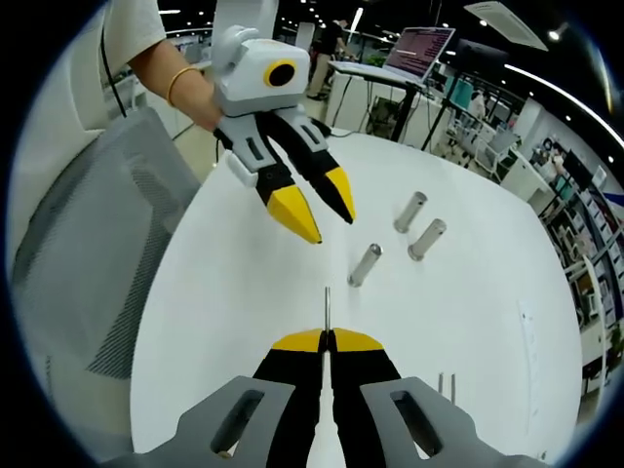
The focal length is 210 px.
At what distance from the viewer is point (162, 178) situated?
8.48 inches

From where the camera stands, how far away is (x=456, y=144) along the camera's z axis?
80.68 inches

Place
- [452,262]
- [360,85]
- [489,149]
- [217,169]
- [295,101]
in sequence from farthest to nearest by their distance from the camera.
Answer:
[489,149] → [360,85] → [217,169] → [452,262] → [295,101]

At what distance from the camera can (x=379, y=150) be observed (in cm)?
44.0

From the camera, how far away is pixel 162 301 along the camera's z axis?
0.164 m

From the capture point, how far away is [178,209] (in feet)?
0.818

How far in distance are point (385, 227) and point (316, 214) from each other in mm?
100

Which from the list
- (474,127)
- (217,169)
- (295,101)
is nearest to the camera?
(295,101)

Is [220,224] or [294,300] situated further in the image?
[220,224]

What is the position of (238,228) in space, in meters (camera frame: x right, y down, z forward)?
(-0.103, -0.012, 0.240)

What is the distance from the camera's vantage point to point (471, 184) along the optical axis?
1.523ft

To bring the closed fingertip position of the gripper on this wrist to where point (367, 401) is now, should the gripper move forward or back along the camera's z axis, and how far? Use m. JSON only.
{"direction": "back", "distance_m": 0.079}

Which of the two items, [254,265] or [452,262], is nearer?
[254,265]

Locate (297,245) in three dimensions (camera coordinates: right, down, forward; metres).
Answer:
(-0.029, 0.008, 0.242)

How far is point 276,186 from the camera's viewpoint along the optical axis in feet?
0.464

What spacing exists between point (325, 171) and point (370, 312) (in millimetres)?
148

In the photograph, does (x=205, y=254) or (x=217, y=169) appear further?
(x=217, y=169)

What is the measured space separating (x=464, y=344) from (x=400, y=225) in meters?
0.191

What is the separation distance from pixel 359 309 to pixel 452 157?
2997 millimetres

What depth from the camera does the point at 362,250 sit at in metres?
0.254

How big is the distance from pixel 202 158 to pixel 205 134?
562 mm

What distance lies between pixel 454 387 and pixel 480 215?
378 mm

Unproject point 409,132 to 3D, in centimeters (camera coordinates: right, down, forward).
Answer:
(87.4, -107.3, 175.9)

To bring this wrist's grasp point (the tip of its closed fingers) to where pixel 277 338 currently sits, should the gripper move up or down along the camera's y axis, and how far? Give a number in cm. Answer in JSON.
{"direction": "down", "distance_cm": 3.2}

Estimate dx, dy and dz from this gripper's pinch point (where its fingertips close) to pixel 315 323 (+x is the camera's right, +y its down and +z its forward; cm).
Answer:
(-1.1, 2.1, 6.4)

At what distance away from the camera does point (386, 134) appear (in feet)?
7.375

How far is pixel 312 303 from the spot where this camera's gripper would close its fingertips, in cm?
7.8
